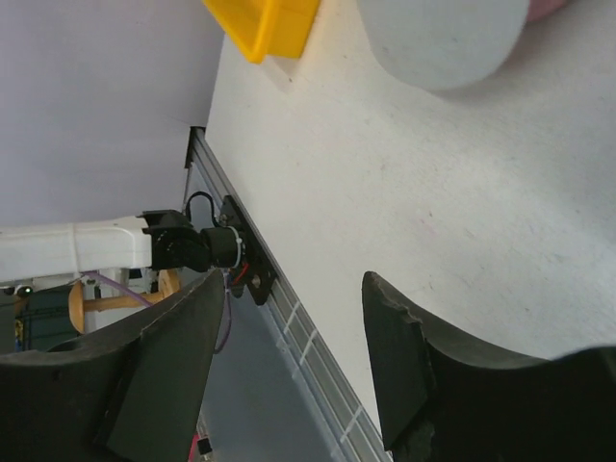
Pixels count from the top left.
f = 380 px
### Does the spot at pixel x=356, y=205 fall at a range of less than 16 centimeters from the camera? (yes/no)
no

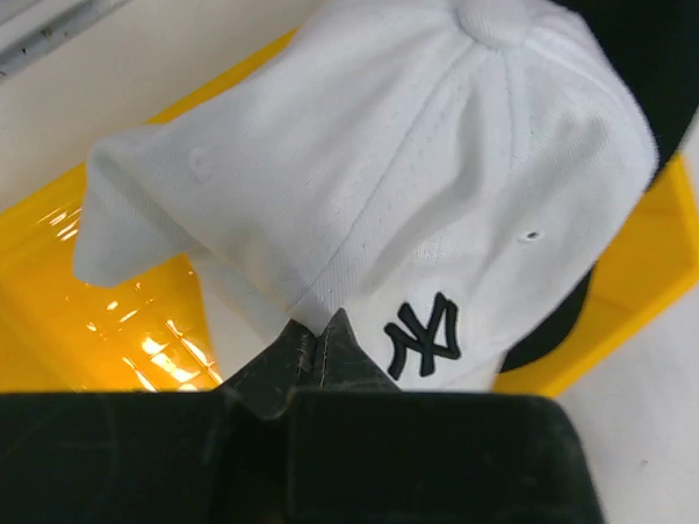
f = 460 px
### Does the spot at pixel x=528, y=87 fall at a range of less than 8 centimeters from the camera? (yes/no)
no

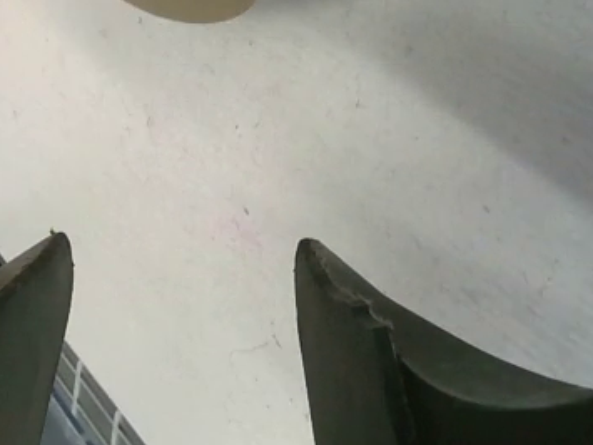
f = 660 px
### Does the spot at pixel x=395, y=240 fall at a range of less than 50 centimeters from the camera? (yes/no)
yes

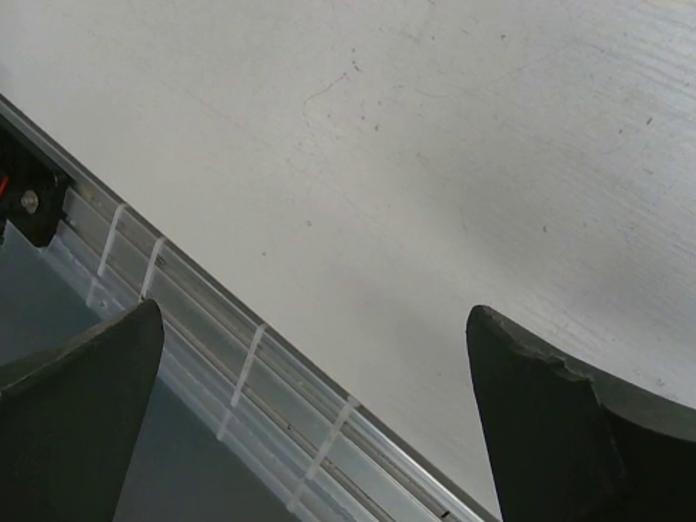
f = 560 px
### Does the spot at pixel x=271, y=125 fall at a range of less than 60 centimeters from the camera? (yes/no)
yes

